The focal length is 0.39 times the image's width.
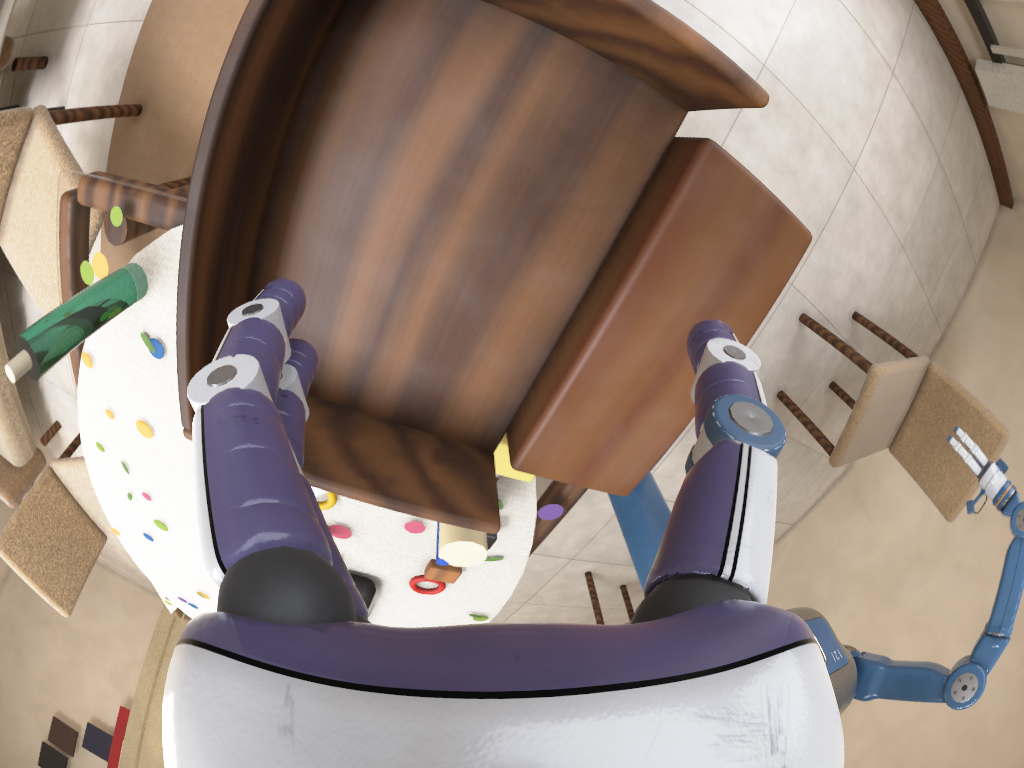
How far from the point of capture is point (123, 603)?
6.627 feet

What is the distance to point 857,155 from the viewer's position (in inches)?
38.24

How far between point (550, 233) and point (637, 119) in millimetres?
89

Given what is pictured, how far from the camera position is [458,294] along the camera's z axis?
0.239 meters

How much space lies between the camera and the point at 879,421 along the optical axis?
3.568ft

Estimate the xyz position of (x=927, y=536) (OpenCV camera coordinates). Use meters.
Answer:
(2.530, 0.929, 1.326)

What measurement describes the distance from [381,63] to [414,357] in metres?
0.186

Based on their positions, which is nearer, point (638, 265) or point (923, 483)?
point (638, 265)

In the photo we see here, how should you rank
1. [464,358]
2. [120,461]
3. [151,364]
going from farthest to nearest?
[120,461]
[151,364]
[464,358]

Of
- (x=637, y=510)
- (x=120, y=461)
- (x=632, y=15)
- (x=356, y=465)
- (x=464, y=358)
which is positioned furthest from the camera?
(x=637, y=510)

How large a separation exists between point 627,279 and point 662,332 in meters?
0.042

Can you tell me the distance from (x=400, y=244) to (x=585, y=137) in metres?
0.124

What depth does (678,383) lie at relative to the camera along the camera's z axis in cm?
24.9

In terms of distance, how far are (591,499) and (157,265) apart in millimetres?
1829

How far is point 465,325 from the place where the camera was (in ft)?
0.823

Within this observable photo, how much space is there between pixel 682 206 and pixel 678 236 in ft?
0.056

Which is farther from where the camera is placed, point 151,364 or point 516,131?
point 151,364

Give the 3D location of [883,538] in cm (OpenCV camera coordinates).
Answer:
(240.3, 99.9, 162.6)

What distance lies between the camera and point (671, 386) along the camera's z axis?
25.0 centimetres

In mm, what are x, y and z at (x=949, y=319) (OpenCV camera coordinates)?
(2939, -433, 1465)

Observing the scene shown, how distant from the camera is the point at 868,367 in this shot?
39.70 inches

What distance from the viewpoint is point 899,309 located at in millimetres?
1389

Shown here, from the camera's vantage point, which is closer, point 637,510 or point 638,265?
point 638,265
